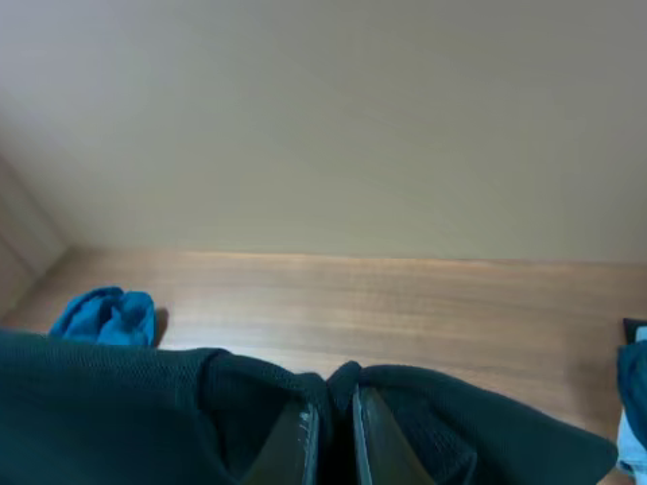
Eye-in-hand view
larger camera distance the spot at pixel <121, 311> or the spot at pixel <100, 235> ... the spot at pixel <100, 235>
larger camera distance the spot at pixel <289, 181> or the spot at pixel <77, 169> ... the spot at pixel <77, 169>
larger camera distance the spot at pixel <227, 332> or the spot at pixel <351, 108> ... the spot at pixel <227, 332>
